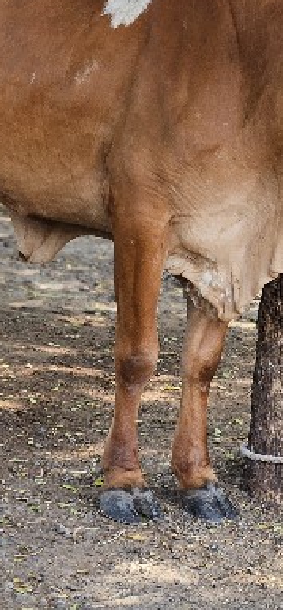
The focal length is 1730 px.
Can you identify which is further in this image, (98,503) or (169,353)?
(169,353)

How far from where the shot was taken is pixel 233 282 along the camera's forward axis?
4.74m

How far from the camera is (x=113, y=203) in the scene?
4.74 metres

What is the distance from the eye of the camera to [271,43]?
180 inches

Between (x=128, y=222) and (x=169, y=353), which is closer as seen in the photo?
(x=128, y=222)

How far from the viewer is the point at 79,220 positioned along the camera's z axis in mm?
4999

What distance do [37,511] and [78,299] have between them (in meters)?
3.03

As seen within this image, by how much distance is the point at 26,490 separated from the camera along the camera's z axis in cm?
501

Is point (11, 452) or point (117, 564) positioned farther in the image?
point (11, 452)

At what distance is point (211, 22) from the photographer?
4626mm

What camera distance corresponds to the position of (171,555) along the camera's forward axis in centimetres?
461

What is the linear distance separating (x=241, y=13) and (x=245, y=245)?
628 millimetres

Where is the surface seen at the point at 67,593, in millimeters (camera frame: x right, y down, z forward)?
(-182, 708, 4304)

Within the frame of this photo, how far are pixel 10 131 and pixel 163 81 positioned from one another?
611 mm

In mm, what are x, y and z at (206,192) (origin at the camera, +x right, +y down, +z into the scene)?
(174, -303, 4632)

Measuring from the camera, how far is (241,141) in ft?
15.1

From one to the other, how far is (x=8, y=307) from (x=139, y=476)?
273 cm

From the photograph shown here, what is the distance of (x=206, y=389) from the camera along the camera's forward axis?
498 cm

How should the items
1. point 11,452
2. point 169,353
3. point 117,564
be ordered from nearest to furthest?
point 117,564 → point 11,452 → point 169,353

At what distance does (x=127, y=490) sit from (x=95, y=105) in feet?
3.52

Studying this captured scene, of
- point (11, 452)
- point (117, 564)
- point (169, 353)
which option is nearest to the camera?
point (117, 564)

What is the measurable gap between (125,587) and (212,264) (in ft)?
3.04

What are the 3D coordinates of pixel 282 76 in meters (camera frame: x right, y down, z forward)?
(0.37, -0.60, 4.54)
